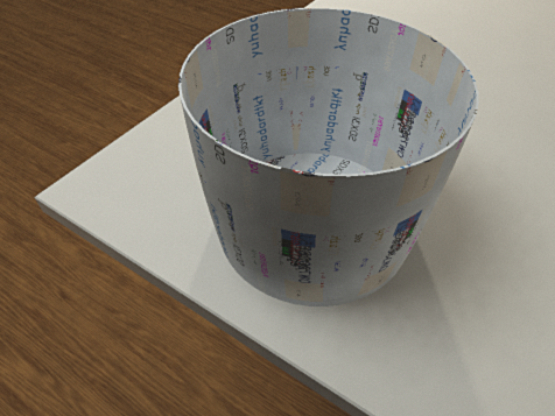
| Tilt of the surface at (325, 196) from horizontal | 90 deg |
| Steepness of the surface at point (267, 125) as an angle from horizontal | 86 deg |
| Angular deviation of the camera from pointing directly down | 40 deg |
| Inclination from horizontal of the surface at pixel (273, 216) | 88 deg |
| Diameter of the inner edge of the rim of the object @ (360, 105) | 9.2 inches |
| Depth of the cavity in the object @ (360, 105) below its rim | 7.3 inches |
